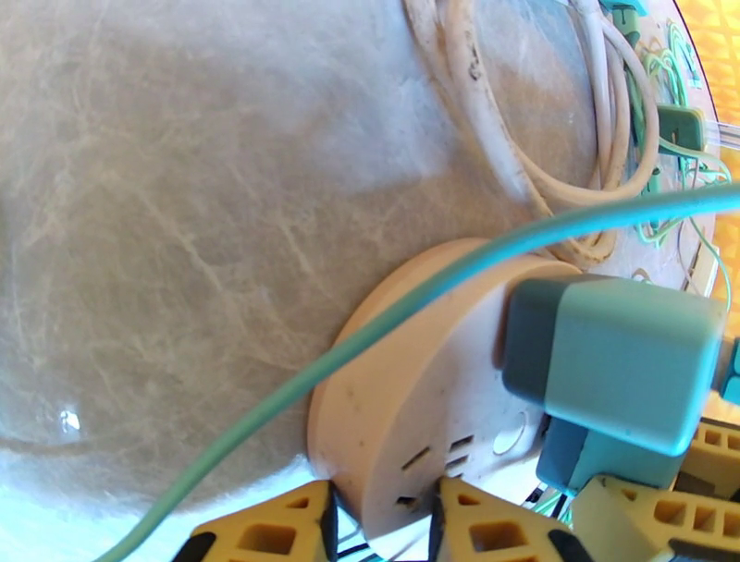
Query: Measure how far the round cream socket near <407, 387> and pixel <457, 140> are from each other.
Result: 0.062 m
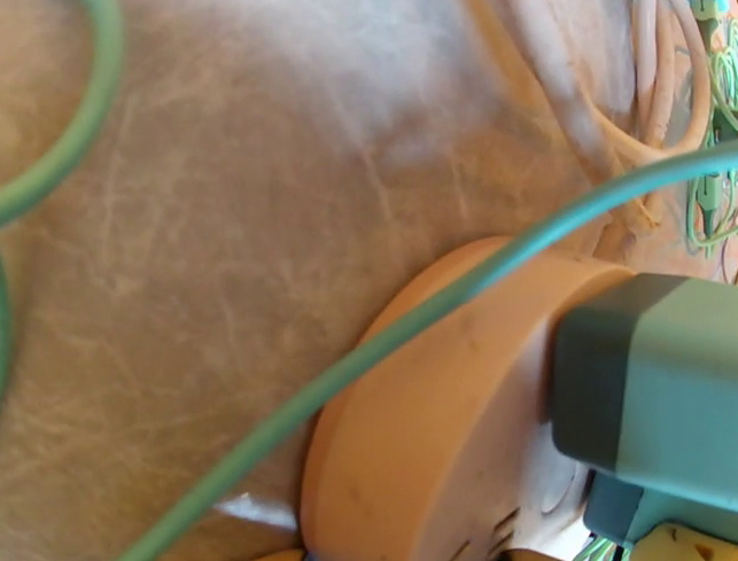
Query: Measure how far the socket near <416, 460> and pixel <286, 76> are from each other.
Result: 0.060 m
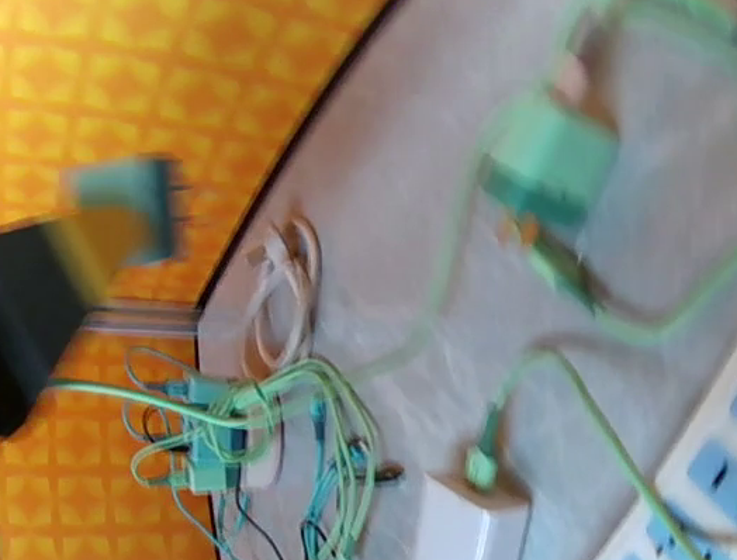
Query: Measure how far pixel <189, 382> and the white adapter near <470, 549> are from each other.
Result: 0.318 m
